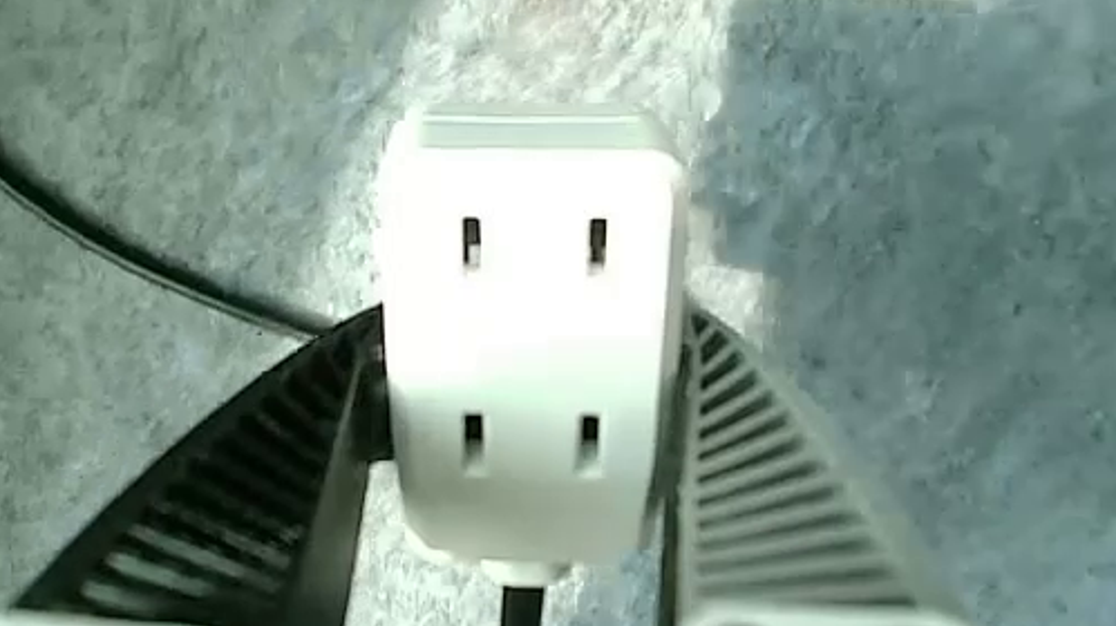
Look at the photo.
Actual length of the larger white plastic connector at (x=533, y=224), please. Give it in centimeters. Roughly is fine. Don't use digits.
six centimetres
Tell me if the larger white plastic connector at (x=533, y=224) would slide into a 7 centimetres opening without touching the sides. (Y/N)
Y
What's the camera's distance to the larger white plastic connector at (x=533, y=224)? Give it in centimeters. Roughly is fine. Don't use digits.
eleven centimetres
